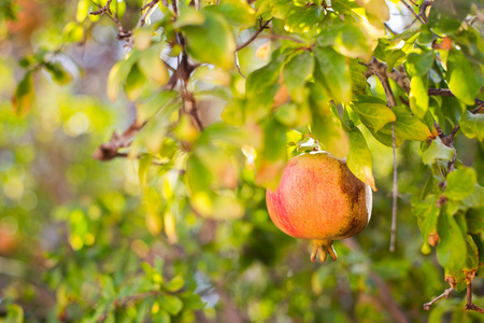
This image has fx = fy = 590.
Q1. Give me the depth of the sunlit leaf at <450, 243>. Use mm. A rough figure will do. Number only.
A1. 404

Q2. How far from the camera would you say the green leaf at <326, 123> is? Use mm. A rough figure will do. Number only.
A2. 389

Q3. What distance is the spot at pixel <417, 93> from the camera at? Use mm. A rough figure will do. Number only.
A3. 425

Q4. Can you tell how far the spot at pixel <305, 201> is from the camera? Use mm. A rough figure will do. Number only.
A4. 468

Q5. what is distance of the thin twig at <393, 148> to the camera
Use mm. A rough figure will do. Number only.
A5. 455

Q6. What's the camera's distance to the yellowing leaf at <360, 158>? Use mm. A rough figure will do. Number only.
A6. 448

